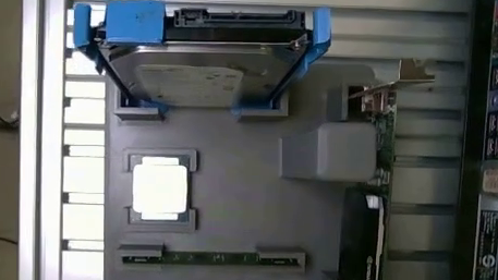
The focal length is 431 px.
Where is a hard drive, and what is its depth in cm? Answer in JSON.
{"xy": [202, 81], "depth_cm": 25.6}
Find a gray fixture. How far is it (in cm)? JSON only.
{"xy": [249, 211], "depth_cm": 34.8}
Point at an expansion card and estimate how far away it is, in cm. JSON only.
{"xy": [364, 262], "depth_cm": 27.9}
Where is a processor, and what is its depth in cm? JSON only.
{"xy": [160, 186], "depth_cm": 33.6}
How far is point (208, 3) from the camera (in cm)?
35.0
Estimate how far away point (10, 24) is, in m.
1.177
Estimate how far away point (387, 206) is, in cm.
27.1
